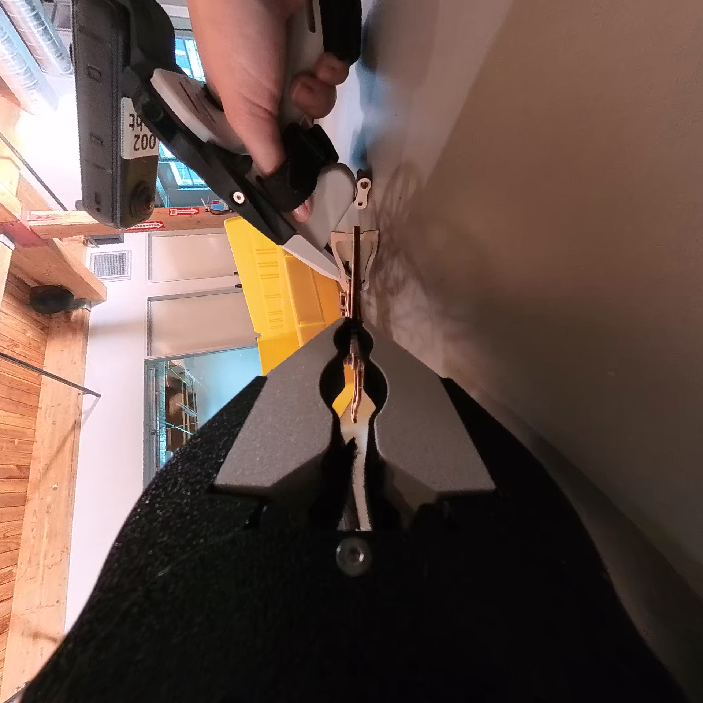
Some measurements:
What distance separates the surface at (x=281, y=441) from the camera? 7.4cm
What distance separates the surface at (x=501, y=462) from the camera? 7.0cm
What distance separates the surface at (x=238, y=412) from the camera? 8.3cm
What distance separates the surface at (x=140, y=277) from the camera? 429.8cm
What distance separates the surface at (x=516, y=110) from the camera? 7.9cm
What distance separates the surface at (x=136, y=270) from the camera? 432.0cm
